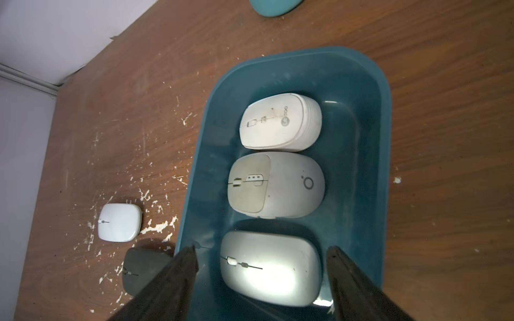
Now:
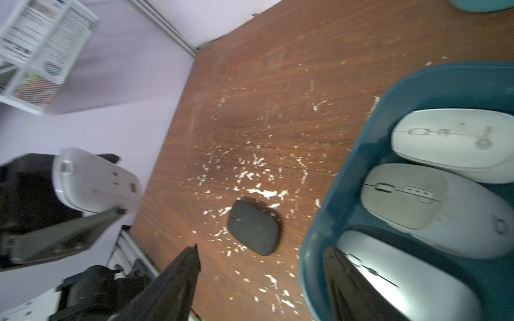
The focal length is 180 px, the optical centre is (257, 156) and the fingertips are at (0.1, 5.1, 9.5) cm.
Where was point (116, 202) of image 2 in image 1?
out of view
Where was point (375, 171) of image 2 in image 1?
[232, 170]
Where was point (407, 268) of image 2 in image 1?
[265, 248]
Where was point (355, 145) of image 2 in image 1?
[196, 151]
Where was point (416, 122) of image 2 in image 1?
[250, 115]
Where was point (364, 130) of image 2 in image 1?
[200, 137]
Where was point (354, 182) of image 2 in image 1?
[219, 185]
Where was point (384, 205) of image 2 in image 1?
[238, 199]
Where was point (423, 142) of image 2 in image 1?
[255, 131]
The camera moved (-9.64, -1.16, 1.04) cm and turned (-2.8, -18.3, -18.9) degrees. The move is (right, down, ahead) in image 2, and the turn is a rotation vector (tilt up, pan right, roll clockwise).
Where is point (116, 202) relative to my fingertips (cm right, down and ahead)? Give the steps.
Match in image 1: out of view, so can't triangulate
Depth by eye ≈ 18.4 cm
Right of the camera ≈ -14.5 cm
Down from the camera ≈ 4.5 cm
From the fingertips = (right, down, depth) - fingertips = (-14.5, 4.5, 18.4) - (0.1, 5.1, 9.5) = (-14.6, -0.6, 8.9) cm
Is that point where the fingertips would close? no
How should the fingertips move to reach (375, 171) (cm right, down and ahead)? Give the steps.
Match in image 1: (232, 170)
Lens distortion: small
Corrected for the turn = (232, 170) rotated by (2.8, 18.3, 18.9) degrees = (287, 162)
Disparity in x = 287 - 375 = -88 px
Pixels from centre = 287 - 257 = 30 px
Depth = (focal length × move right - pixels from centre × move ahead) / disparity = (180 × (-9.64) - 30 × 1.04) / (-88) = (-1735.2 - 31.2) / (-88) = -1766.4 / (-88) = 20.1 cm
Right of the camera = (x - centre x) × depth / focal length = (375 - 257) × 20.1 / 180 = 13.2 cm
Down from the camera = (y - centre y) × depth / focal length = (171 - 156) × 20.1 / 180 = 1.7 cm
From the fingertips = (right, down, depth) - fingertips = (13.2, 1.7, 20.1) - (0.1, 5.1, 9.5) = (13.1, -3.4, 10.6) cm
Is that point where the fingertips would close? no
